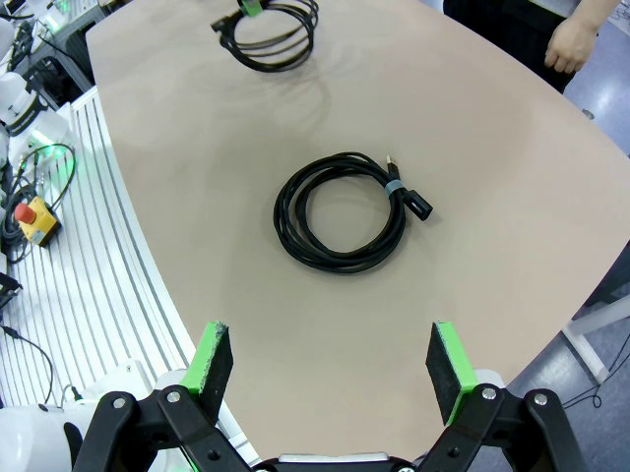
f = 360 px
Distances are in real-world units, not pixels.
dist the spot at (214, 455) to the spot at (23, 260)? 34.0 in.
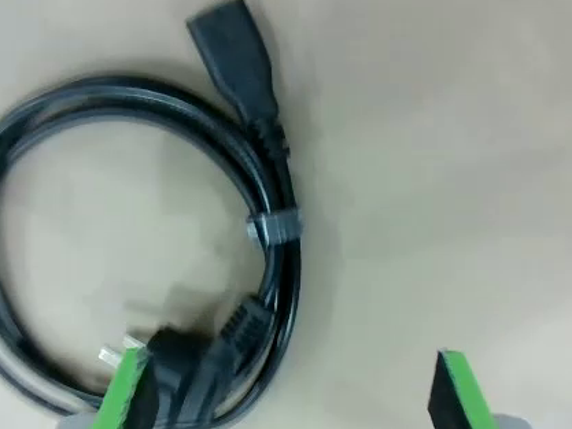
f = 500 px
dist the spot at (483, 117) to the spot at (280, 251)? 3.8 in.
